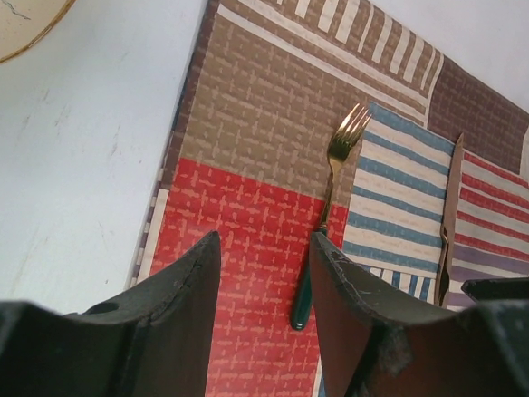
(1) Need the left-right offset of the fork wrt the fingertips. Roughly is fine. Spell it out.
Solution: seven centimetres right
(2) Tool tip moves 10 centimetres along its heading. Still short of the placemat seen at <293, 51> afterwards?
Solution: yes
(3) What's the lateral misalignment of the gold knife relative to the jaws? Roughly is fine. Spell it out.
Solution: twenty-one centimetres right
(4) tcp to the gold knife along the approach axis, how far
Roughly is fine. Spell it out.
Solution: eighteen centimetres
